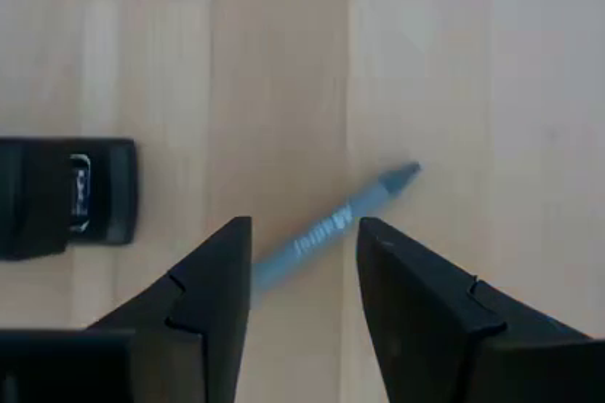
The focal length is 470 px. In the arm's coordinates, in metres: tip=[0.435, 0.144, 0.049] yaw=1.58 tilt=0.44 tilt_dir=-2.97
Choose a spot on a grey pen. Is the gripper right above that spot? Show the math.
Grey pen: at (333, 229)
Where the gripper would land: (308, 226)
Gap right in the image ≈ 0.009 m
Gap up in the image ≈ -0.001 m
Image right, in the arm's axes = (cos(yaw), sin(yaw)) = (cos(1.58), sin(1.58)) = (-0.009, 1.000)
Image up, in the arm's axes = (-sin(yaw), cos(yaw)) = (-1.000, -0.009)
Move = gap right × image right + gap up × image up = 0.009 × (-0.009, 1.000) + (-0.001) × (-1.000, -0.009) = (0.001, 0.009) m
New position = tip + move = (0.435, 0.144) + (0.001, 0.009) = (0.436, 0.153) m
Distance to move = √(0.001² + 0.009²) = 0.009 m
Lined up (within 0.02 m)? 0.009 < 0.02, so yes
